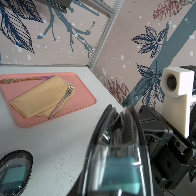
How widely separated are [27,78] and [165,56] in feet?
2.399

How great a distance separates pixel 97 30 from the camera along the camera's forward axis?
79.9cm

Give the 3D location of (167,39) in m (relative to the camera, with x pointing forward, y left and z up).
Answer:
(0.562, -0.390, 0.308)

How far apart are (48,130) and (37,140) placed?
49 millimetres

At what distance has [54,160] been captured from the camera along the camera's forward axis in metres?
0.397

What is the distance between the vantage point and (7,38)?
55.4 cm

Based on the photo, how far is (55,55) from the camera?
75.3 cm

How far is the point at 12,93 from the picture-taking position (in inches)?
19.58

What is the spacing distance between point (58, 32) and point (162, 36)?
0.596 meters

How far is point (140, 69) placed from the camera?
70.2cm

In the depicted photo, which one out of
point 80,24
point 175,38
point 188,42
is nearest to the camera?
point 188,42

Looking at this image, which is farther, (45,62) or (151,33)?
(45,62)

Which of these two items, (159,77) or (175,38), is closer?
(175,38)

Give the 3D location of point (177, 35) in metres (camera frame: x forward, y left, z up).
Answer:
(0.525, -0.425, 0.315)

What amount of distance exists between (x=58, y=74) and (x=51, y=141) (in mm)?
386

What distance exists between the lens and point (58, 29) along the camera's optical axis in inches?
25.74

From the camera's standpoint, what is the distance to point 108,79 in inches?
35.81
